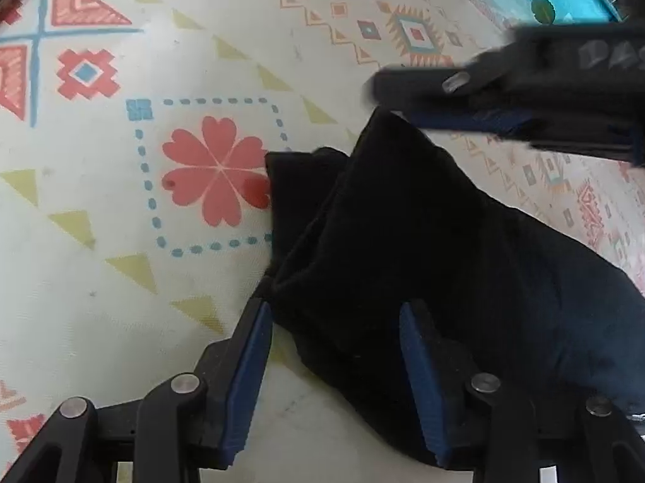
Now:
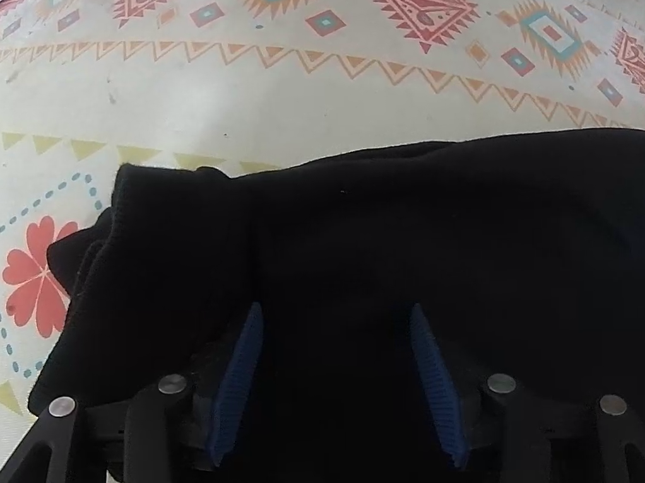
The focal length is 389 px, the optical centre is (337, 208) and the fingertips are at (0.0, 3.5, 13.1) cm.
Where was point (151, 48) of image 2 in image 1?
[329, 31]
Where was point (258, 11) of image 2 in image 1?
[402, 52]
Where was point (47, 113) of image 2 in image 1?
[229, 23]
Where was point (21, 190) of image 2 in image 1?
[197, 78]
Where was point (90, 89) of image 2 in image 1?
[275, 30]
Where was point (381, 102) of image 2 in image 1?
[463, 164]
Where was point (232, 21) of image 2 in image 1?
[386, 49]
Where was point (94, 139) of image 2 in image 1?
[281, 78]
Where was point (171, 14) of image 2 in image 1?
[342, 10]
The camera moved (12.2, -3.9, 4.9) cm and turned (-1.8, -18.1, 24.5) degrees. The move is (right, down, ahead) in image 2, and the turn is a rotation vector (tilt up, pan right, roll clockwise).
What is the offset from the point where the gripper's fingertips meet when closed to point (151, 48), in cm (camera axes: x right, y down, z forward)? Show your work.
Match in image 1: (329, 31)
Lens distortion: too large to triangulate
Depth by eye ≈ 18.8 cm
Right of the camera ≈ -10.5 cm
Down from the camera ≈ -9.0 cm
From the fingertips = (right, down, depth) − fingertips = (-10.5, -9.0, 18.8) − (0.0, 3.5, 13.1) = (-10.5, -12.5, 5.7) cm
Would the fingertips close on that exact spot? no
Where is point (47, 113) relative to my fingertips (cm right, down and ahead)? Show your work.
Match in image 1: (229, 23)
Lens distortion: too large to triangulate
Depth by eye ≈ 16.6 cm
Right of the camera ≈ -16.0 cm
Down from the camera ≈ -5.3 cm
From the fingertips = (right, down, depth) − fingertips = (-16.0, -5.3, 16.6) − (0.0, 3.5, 13.1) = (-16.0, -8.8, 3.5) cm
Would the fingertips close on that exact spot? no
